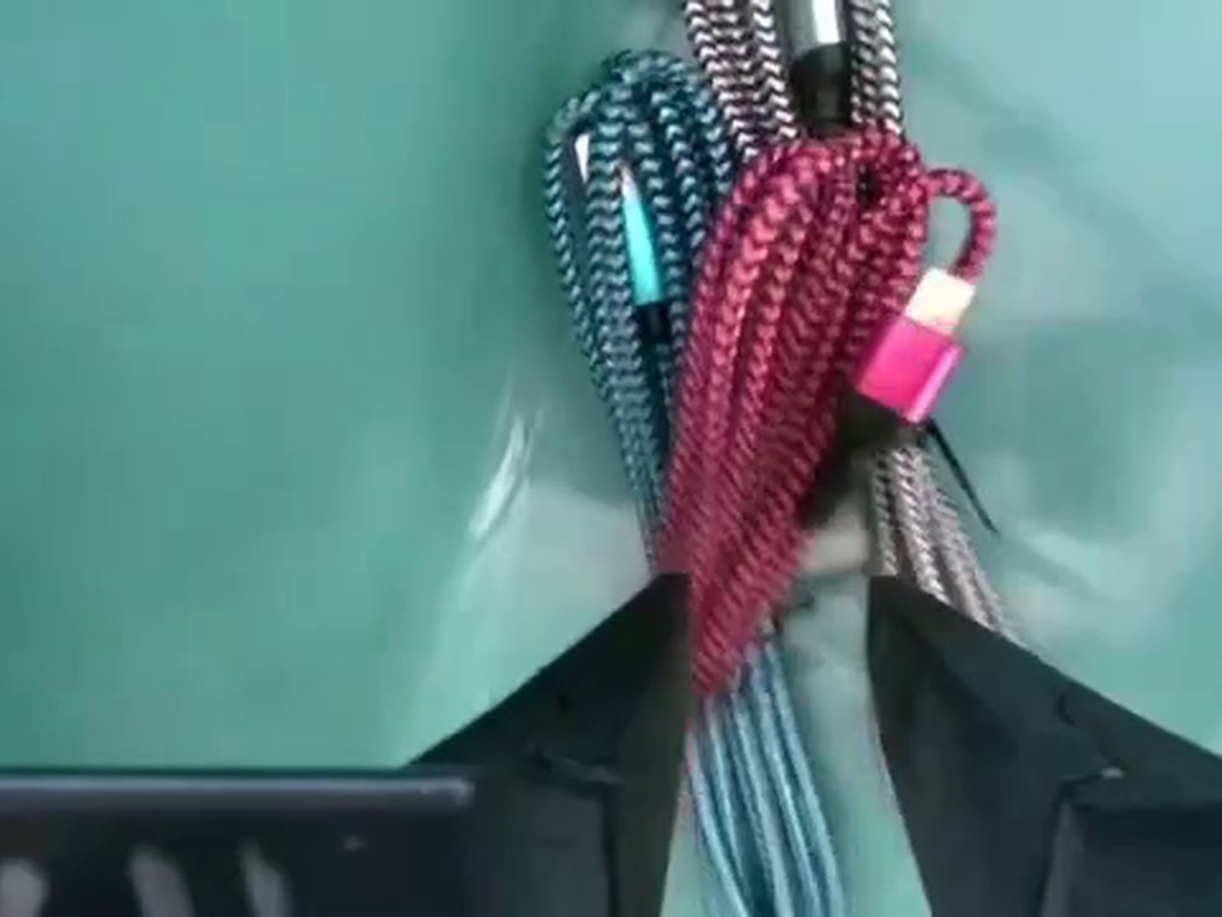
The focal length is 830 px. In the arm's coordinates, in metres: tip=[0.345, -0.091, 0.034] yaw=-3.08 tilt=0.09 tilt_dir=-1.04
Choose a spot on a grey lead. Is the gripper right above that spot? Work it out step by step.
Grey lead: pixel (910, 520)
Spot straight below the gripper: (774, 595)
Error right in the picture ≈ 0.019 m
Error up in the picture ≈ 0.009 m
Picture right, in the arm's axes = (cos(yaw), sin(yaw)) = (cos(-3.08), sin(-3.08)) = (-0.998, -0.062)
Picture up, in the arm's axes = (-sin(yaw), cos(yaw)) = (0.062, -0.998)
Move = error right × picture right + error up × picture up = 0.019 × (-0.998, -0.062) + 0.009 × (0.062, -0.998) = (-0.018, -0.010) m
New position = tip + move = (0.345, -0.091) + (-0.018, -0.010) = (0.327, -0.101) m
Distance to move = √((-0.018)² + (-0.010)²) = 0.021 m
Lined up (within 0.02 m)? 0.021 ≥ 0.02, so no
